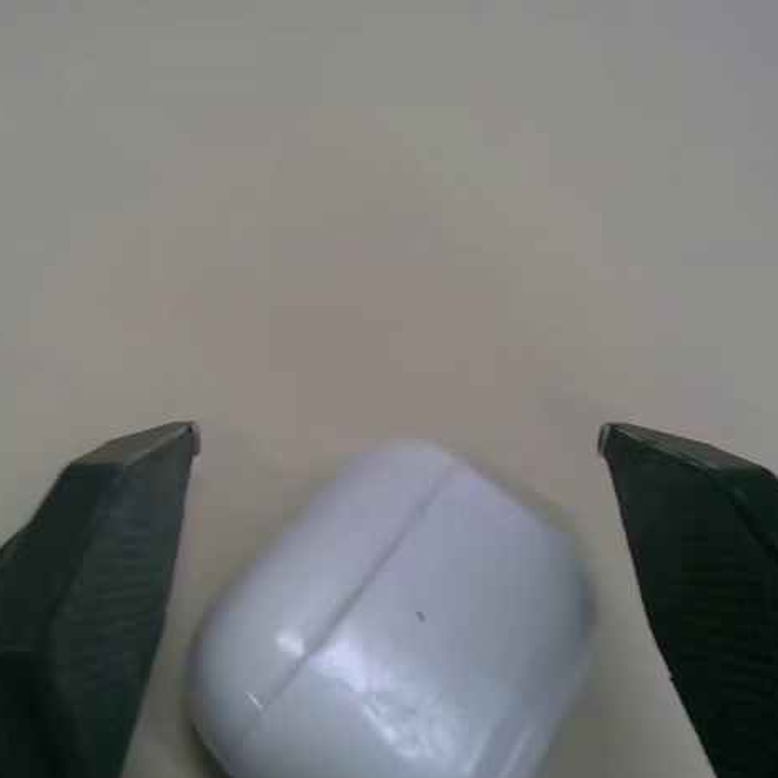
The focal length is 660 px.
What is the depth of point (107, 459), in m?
0.072
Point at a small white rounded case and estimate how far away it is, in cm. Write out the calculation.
Location: (396, 640)
Endpoints: (249, 567), (552, 738)
Size in pixels = sqrt((552 - 249)^2 + (738 - 567)^2) = 348 px
Physical size ≈ 4.3 cm
Depth = focal length * physical size / size in pixels = 660 * 4.3 / 348 = 8.2 cm
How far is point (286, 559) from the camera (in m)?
0.085
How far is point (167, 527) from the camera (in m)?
0.080
